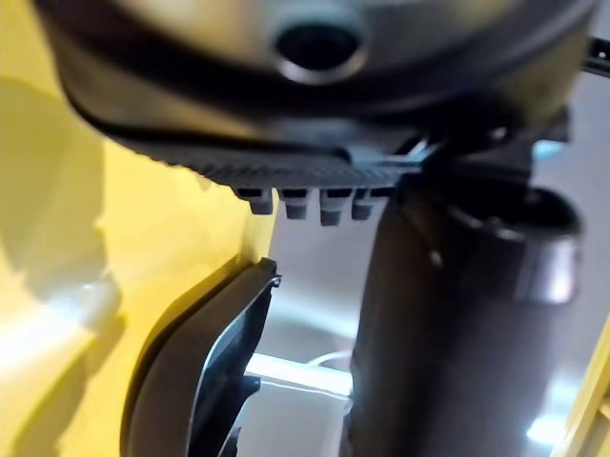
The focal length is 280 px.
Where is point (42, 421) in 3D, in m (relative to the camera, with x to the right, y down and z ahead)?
(-0.116, 0.075, 0.117)

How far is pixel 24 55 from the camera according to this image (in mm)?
80

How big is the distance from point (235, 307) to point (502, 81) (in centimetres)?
23.1

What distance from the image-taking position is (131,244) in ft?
0.485

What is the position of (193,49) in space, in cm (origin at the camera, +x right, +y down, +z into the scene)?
(-1.7, -2.6, 3.8)

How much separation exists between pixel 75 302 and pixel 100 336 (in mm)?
29

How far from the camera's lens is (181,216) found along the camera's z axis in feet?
0.627

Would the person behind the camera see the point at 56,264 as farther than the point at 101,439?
No

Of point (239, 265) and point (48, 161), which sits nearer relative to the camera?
point (48, 161)

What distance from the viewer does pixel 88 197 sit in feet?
0.380

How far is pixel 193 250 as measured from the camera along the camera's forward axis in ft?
0.729

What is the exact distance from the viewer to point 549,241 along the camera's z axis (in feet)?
0.134

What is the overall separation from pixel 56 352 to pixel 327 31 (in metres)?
0.156

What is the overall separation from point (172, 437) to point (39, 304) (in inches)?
4.65

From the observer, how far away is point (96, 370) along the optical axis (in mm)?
145

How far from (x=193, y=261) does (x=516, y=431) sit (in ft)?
0.724

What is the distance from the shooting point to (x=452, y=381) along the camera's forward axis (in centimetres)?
4.7

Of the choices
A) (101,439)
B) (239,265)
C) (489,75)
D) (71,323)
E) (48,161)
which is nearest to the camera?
(489,75)

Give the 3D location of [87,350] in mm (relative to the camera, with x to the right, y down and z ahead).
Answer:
(-109, 51, 135)

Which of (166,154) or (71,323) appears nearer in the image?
(166,154)

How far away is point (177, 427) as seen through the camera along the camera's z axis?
0.570ft

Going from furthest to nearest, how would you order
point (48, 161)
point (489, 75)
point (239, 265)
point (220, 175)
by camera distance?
point (239, 265) → point (48, 161) → point (220, 175) → point (489, 75)
